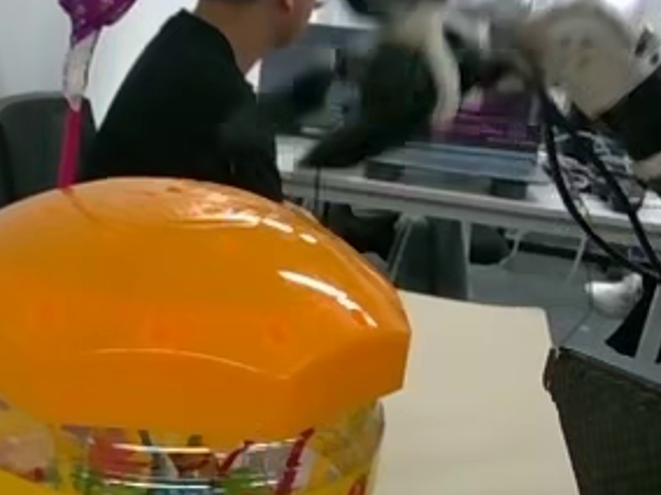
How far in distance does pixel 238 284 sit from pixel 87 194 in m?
0.065

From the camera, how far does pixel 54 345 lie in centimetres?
20.2

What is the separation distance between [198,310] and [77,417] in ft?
0.122

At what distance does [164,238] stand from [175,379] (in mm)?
42

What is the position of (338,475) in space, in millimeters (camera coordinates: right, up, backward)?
(2, -59, -235)

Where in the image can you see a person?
[219, 33]

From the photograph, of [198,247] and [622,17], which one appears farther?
[622,17]

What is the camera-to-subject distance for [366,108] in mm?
428

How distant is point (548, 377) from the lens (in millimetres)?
111

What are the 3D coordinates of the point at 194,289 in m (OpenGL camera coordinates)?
(-0.032, -0.010, -0.215)

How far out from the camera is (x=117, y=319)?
0.206 m

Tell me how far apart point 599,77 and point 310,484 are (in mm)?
320

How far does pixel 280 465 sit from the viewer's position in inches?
8.60

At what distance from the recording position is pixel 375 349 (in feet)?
0.764

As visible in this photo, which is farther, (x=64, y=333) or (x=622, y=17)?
(x=622, y=17)

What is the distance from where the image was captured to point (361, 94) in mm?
430

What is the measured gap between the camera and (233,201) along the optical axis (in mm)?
261
